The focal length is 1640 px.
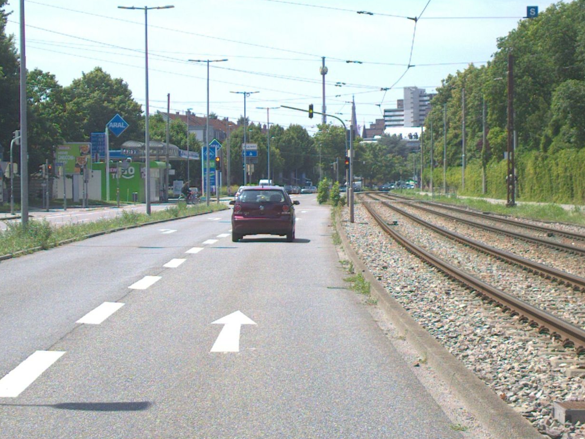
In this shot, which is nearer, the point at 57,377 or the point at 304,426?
the point at 304,426

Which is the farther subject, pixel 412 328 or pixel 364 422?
pixel 412 328

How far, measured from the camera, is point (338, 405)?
11.0 m

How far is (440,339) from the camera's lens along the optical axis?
48.5 feet

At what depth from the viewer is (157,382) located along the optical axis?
12180 mm

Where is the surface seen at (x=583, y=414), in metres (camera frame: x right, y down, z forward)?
(1.67, 1.11, 9.43)

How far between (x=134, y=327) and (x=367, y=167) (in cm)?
4386

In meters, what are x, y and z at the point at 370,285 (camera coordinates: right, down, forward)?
(1.15, 0.97, 24.23)

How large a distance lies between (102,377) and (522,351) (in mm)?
3732

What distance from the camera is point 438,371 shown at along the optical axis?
13122 millimetres

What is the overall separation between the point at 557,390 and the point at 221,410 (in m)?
2.33

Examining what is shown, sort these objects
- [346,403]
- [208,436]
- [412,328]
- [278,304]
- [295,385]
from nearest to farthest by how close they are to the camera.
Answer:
[208,436] < [346,403] < [295,385] < [412,328] < [278,304]

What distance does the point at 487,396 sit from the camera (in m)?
10.6

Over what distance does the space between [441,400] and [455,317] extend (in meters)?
6.50

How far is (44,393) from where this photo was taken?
37.4 ft

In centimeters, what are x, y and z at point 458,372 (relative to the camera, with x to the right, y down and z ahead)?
(122, 112, 1214)

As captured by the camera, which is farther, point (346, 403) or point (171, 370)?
point (171, 370)

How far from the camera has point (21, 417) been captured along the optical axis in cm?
1024

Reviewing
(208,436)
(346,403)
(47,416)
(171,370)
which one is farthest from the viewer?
(171,370)

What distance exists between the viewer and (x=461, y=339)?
15.1 m

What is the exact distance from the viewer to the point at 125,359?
13.8 meters

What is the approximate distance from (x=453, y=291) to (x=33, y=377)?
405 inches

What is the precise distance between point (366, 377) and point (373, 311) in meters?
7.24
